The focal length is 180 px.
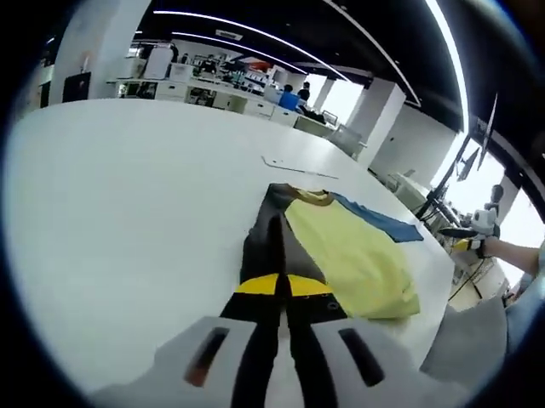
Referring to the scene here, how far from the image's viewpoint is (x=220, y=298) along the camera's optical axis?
16.5 centimetres

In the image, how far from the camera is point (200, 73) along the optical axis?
419.6 cm

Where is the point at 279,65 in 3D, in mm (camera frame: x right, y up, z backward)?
(-37, 5049, -5381)

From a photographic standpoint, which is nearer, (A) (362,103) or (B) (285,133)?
(B) (285,133)

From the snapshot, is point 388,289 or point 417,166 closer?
point 388,289

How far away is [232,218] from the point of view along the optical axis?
0.894 ft

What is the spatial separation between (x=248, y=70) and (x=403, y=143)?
5250mm

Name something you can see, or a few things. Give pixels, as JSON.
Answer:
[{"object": "dark sleeve", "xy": [273, 246]}]

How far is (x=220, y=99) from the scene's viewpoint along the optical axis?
387.7 centimetres

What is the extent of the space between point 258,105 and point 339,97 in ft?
13.793

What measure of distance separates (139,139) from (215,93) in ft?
14.701

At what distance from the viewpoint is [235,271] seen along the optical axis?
0.202m

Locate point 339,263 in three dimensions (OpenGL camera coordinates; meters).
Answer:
(0.093, -0.101, -0.261)

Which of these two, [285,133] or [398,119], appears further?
[398,119]

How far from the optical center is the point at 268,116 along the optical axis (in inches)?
87.58

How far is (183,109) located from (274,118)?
182.1 cm

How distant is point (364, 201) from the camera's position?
1.790 ft

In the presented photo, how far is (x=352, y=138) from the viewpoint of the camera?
8.991 ft
